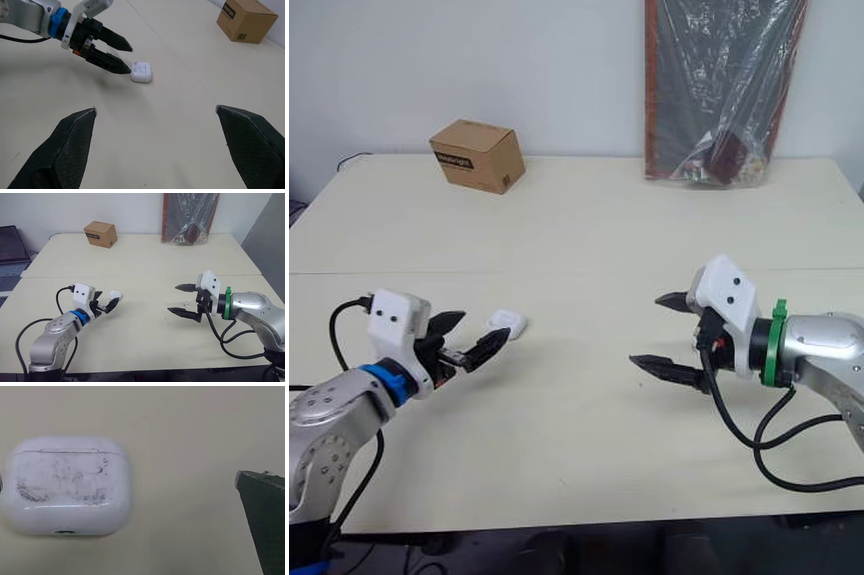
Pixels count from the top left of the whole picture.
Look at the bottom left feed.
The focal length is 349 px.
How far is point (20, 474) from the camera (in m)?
0.137
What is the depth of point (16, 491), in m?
0.133
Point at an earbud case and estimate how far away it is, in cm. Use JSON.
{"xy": [66, 484], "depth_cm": 13.5}
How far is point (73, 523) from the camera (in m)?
0.133
